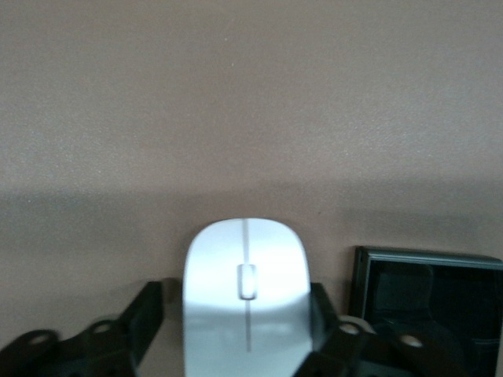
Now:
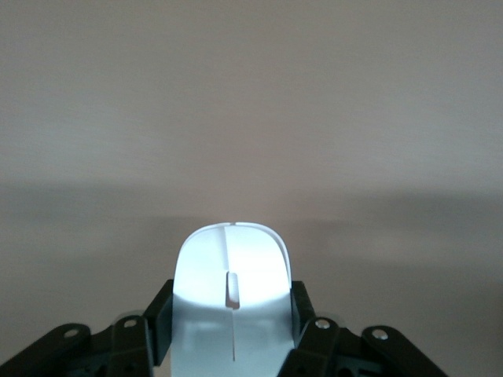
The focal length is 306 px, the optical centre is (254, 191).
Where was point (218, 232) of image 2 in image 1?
moved
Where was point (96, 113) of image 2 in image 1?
out of view
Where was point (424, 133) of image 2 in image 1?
[153, 22]
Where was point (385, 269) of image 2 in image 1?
[110, 242]
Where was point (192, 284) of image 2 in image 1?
moved
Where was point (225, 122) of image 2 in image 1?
out of view
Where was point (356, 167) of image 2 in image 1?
[47, 81]
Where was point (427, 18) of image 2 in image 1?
out of view
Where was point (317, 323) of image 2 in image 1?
on the gripper
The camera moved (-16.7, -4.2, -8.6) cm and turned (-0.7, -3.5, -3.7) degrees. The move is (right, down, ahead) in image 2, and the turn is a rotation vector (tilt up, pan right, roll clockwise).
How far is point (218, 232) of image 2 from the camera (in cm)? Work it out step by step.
Same point in image 1: it moved, so can't triangulate
Estimated depth ≈ 14.0 cm
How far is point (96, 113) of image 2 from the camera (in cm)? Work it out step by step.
Same point in image 1: out of view, so can't triangulate
Estimated depth ≈ 23.9 cm
